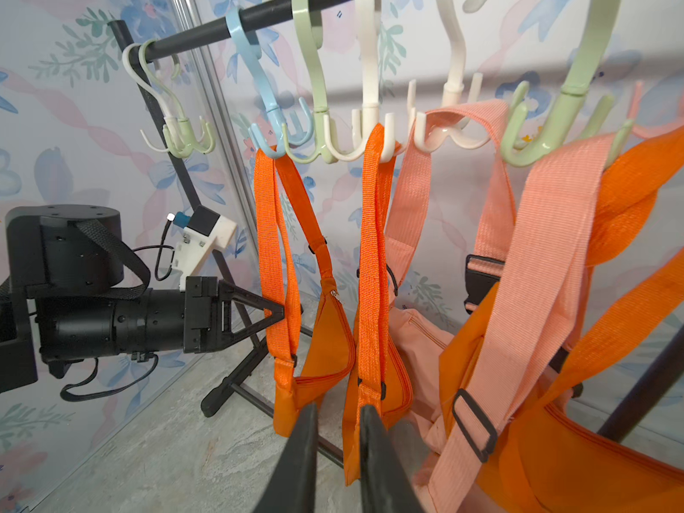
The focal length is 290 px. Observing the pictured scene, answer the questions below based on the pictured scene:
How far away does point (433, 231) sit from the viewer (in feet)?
1.771

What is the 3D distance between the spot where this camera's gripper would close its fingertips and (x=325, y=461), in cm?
48.2

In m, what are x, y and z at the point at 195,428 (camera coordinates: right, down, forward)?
(-0.289, 0.317, 0.568)

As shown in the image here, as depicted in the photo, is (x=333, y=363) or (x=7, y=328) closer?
(x=7, y=328)

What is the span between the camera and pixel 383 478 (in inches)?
2.47

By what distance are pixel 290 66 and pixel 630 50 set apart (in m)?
0.484

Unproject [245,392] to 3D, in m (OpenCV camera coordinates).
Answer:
(-0.201, 0.264, 0.599)

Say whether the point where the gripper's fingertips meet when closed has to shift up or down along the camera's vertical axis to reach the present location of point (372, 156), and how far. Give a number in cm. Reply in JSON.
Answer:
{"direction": "up", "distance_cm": 12.7}

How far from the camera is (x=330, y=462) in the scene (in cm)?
48.8

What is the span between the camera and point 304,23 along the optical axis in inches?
8.86

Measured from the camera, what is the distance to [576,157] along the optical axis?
0.178m

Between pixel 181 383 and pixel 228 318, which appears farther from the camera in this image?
pixel 181 383

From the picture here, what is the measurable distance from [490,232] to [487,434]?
0.156 metres

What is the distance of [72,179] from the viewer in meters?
0.497

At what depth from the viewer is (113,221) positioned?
0.787 ft

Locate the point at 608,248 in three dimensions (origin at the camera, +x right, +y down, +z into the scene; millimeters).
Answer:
(173, -5, 185)

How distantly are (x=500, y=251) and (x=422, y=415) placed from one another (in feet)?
0.913

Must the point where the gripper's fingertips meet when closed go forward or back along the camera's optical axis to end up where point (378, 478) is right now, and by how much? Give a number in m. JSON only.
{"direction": "back", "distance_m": 0.032}

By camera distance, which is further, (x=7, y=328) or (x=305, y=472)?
(x=7, y=328)

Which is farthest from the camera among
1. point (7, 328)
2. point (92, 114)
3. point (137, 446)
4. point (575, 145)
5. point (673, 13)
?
point (137, 446)

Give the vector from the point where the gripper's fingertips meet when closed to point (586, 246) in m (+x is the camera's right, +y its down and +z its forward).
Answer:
(0.148, -0.056, 0.079)

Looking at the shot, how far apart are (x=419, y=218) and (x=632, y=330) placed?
0.186 metres

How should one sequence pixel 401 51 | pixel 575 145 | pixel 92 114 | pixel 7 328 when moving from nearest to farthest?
pixel 575 145, pixel 7 328, pixel 401 51, pixel 92 114

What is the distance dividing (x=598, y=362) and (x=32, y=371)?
0.402 m

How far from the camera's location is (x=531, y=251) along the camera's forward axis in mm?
198

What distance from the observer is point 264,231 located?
0.307m

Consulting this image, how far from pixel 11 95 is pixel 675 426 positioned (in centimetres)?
111.3
